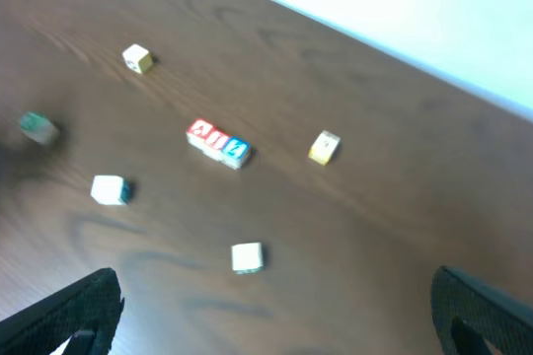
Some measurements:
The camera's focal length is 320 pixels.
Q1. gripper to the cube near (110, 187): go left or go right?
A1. left

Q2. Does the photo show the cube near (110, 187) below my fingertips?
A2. no

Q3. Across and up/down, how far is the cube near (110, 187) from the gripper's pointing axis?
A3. left: 21.4 cm, down: 11.8 cm

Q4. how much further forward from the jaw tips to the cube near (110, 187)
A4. 30.3 cm

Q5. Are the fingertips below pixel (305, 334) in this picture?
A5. no

